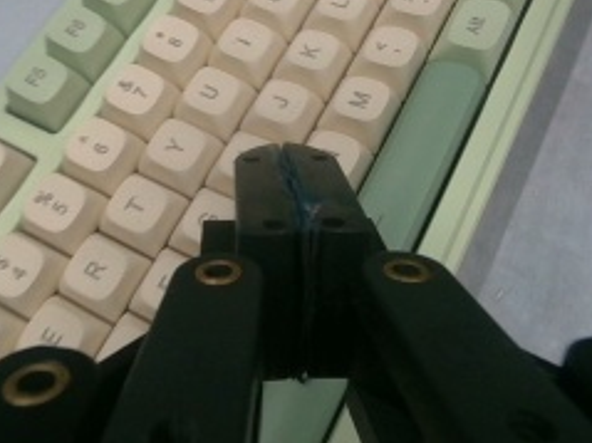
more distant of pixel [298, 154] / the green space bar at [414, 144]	the green space bar at [414, 144]
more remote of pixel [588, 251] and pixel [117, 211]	pixel [588, 251]
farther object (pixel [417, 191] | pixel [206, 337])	pixel [417, 191]
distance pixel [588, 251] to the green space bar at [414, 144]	5.9 cm
